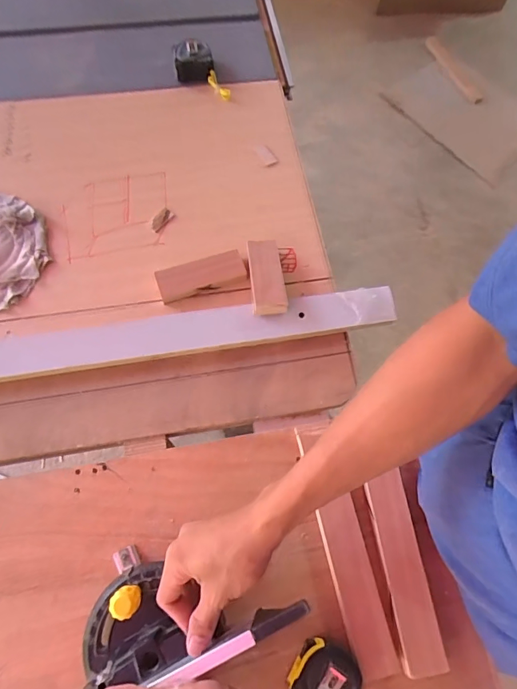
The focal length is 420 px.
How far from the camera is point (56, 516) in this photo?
0.475 m

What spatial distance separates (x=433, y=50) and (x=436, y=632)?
239.5 cm

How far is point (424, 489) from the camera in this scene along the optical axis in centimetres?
44.3

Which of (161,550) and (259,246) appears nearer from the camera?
(161,550)

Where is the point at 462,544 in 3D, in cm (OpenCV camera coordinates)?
(19.7, 19.4, 39.4)

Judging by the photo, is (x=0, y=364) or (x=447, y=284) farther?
(x=447, y=284)

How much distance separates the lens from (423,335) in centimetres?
33.2

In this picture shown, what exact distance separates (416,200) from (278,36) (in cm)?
97.8

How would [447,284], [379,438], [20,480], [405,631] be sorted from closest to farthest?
[379,438], [405,631], [20,480], [447,284]

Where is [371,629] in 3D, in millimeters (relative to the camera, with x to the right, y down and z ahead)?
(122, 309, 438)

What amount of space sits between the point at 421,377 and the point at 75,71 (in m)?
0.896

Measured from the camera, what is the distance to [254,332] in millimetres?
554

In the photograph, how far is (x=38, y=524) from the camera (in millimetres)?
471

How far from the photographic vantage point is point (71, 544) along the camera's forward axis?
0.466m

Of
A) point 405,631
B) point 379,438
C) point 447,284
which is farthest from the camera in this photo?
point 447,284

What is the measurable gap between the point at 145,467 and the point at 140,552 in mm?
93

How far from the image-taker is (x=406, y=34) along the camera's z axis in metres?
2.034

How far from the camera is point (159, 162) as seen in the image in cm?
67.2

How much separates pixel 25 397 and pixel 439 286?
1309 mm

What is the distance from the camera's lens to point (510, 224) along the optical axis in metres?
1.545

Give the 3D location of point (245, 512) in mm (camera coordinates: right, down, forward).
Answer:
(-12, 152, 371)

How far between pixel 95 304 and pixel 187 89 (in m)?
0.425

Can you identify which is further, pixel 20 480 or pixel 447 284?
pixel 447 284
